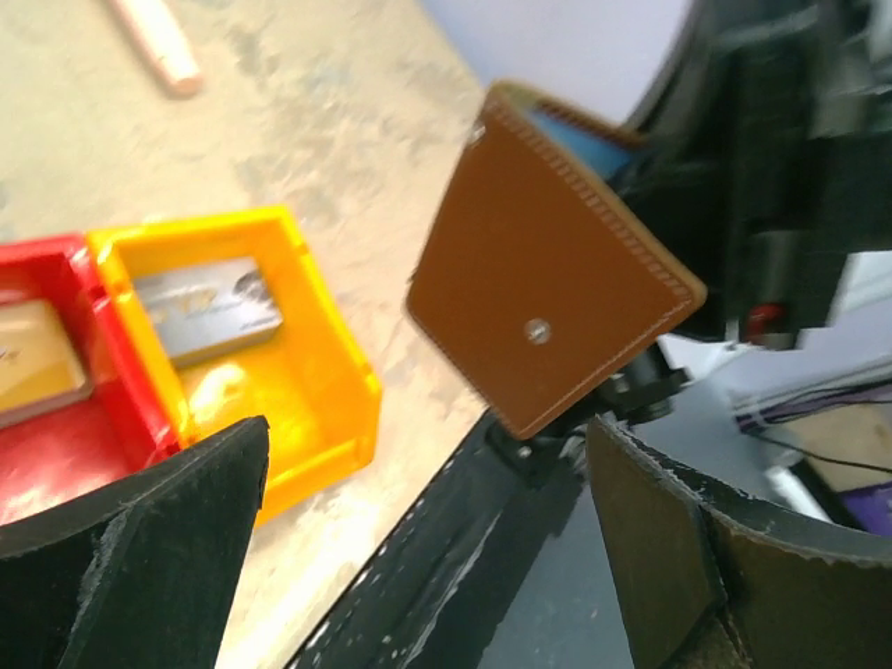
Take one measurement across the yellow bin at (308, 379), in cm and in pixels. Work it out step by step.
True size ≈ 18.2 cm
Opposite edges: (178, 220), (321, 488)
Size in the image = √((321 - 178)² + (488 - 220)²) = 304 px
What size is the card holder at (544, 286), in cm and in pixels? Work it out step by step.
True size ≈ 7.9 cm
Opposite edges: (462, 152), (634, 355)
Size in the image = √((634 - 462)² + (355 - 152)²) = 266 px
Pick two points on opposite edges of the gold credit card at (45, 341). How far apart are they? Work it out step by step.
True size ≈ 6.0 cm
Opposite edges: (45, 301), (45, 411)
Size in the image = 411 - 301 = 110 px
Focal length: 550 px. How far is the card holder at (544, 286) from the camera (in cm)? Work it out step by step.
Depth = focal length · true size / size in the image = 550 · 7.9 / 266 = 16.3 cm
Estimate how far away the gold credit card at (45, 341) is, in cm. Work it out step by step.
Depth = focal length · true size / size in the image = 550 · 6.0 / 110 = 30.0 cm
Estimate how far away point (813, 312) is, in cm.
14.3
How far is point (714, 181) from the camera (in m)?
0.132
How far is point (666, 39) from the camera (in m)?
0.574
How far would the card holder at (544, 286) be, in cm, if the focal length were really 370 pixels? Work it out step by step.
Depth = focal length · true size / size in the image = 370 · 7.9 / 266 = 11.0 cm
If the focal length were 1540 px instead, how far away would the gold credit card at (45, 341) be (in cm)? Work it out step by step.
Depth = focal length · true size / size in the image = 1540 · 6.0 / 110 = 84.0 cm
